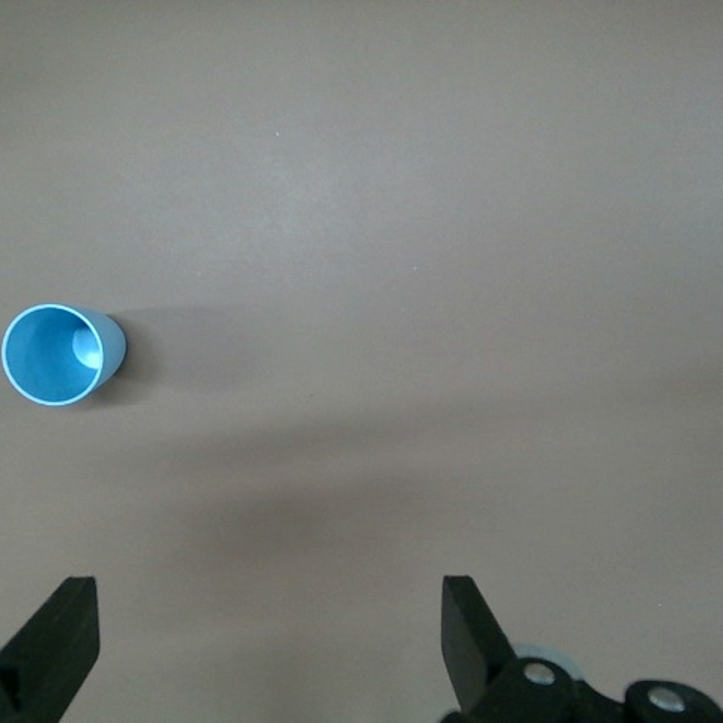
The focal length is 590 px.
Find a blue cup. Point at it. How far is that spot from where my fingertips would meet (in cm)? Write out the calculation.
Where the fingertips would meet: at (272, 588), depth ≈ 16.4 cm
Blue cup: at (61, 350), depth ≈ 53.9 cm
Forward = object depth − fingertip depth = 53.9 − 16.4 = 37.5 cm
Right of the fingertips ≈ -21.9 cm
Down from the fingertips ≈ -7.9 cm
Distance = √(forward² + right² + down²) = √(37.5² + (-21.9)² + (-7.9)²) = 44.1 cm
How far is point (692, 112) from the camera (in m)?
0.54
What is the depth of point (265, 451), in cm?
57.8
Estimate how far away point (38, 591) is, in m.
0.59
